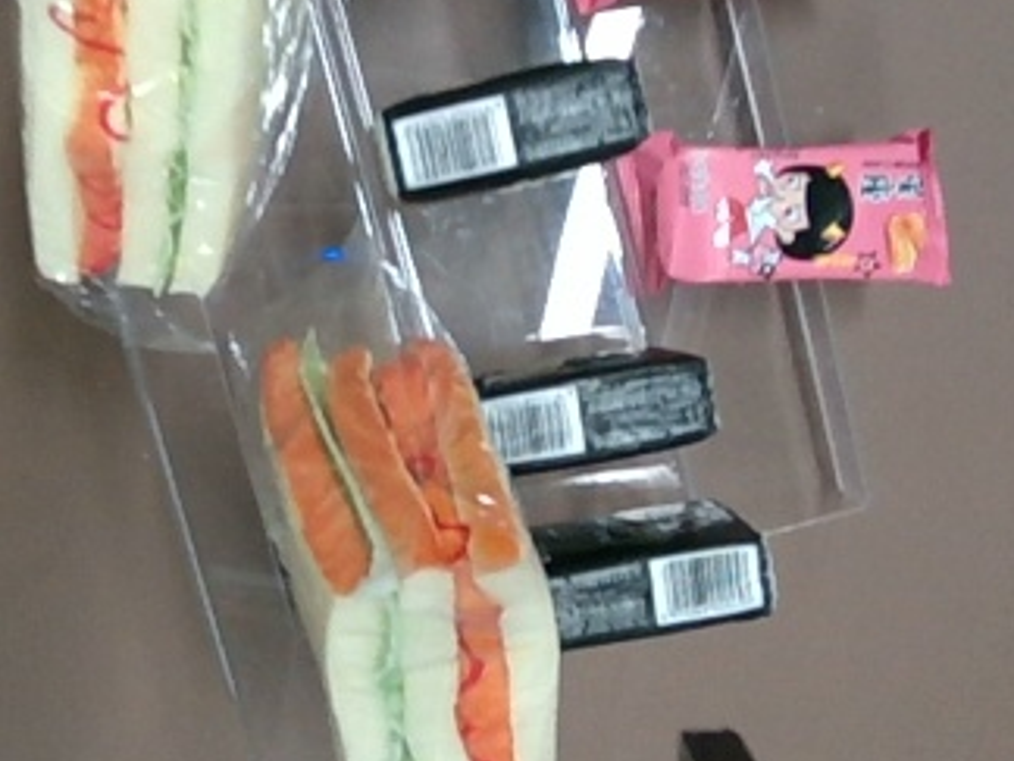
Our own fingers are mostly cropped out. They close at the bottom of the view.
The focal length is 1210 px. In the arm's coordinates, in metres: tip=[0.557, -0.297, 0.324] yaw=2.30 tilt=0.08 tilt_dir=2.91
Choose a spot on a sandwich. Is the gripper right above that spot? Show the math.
Sandwich: at (399, 612)
Going straight down, the gripper lands at: (337, 568)
Gap right in the image ≈ 0.012 m
Gap up in the image ≈ -0.008 m
Image right, in the arm's axes = (cos(yaw), sin(yaw)) = (cos(2.30), sin(2.30)) = (-0.666, 0.746)
Image up, in the arm's axes = (-sin(yaw), cos(yaw)) = (-0.746, -0.666)
Move = gap right · image right + gap up · image up = 0.012 · (-0.666, 0.746) + (-0.008) · (-0.746, -0.666) = (-0.002, 0.014) m
Goal = tip + move = (0.557, -0.297) + (-0.002, 0.014) = (0.555, -0.283) m
Distance to move = √((-0.002)² + 0.014²) = 0.014 m
Lined up (within 0.02 m)? 0.014 < 0.02, so yes
